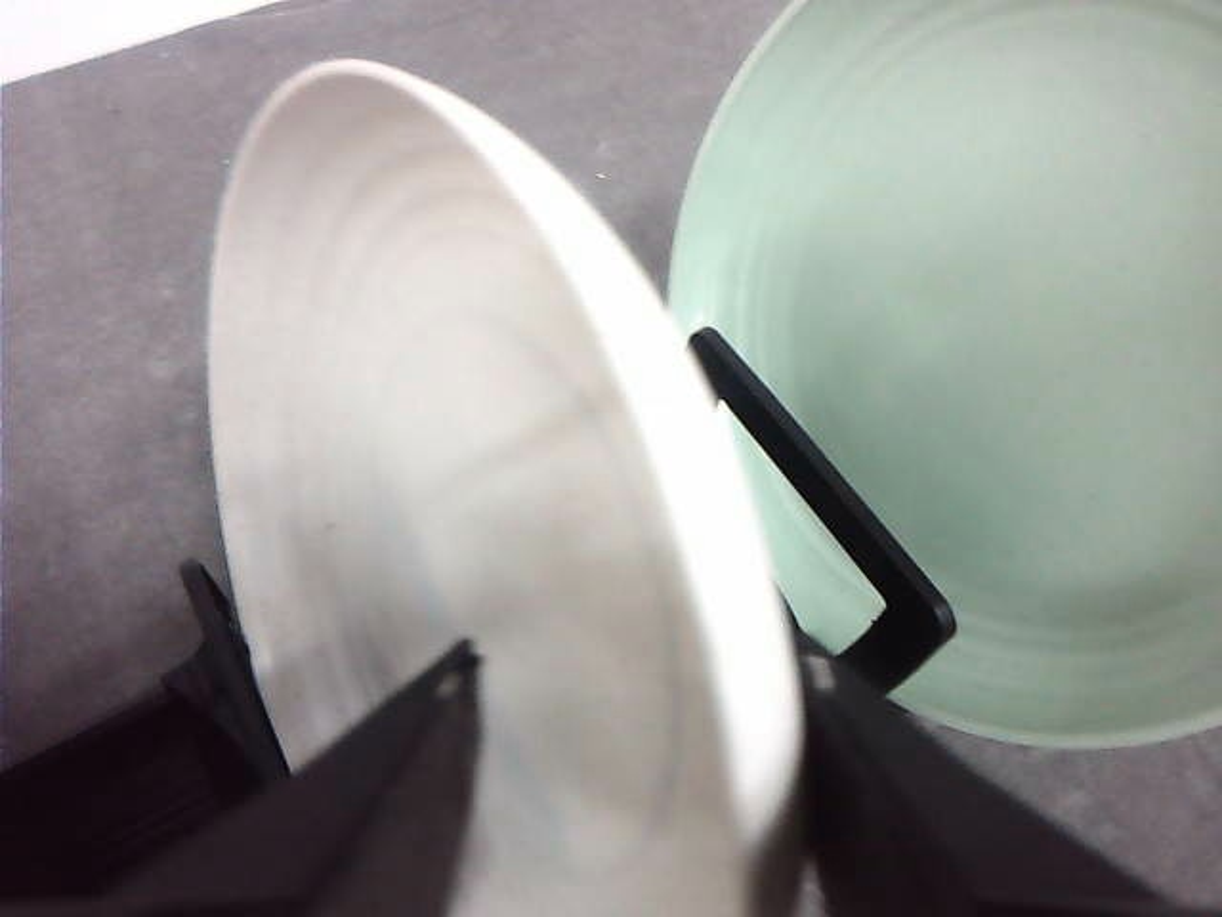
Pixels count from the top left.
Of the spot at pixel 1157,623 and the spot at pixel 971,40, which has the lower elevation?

It's the spot at pixel 1157,623.

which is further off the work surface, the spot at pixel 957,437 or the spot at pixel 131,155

It's the spot at pixel 957,437.

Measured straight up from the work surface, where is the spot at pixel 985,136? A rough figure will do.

It's 12 centimeters up.

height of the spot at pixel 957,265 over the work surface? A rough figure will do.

Its height is 10 centimeters.

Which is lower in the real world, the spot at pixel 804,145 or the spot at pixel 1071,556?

The spot at pixel 1071,556 is lower.

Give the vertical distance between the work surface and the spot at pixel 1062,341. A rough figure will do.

It's 10 centimeters up.

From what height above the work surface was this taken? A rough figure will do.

It's 27 centimeters up.

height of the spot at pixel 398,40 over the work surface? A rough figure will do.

Its height is 0 centimeters.

